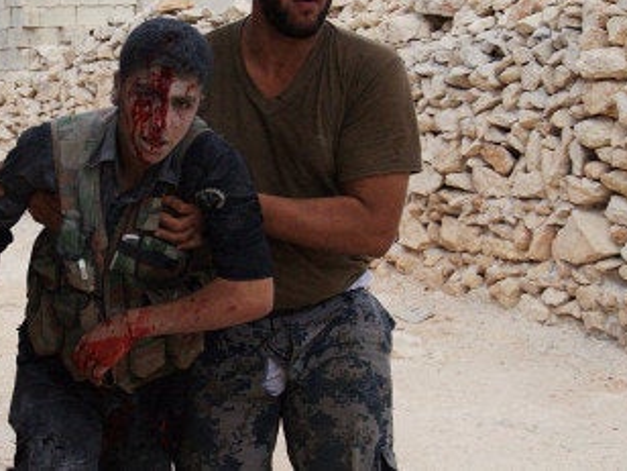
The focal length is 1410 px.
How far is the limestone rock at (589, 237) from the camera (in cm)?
725.0
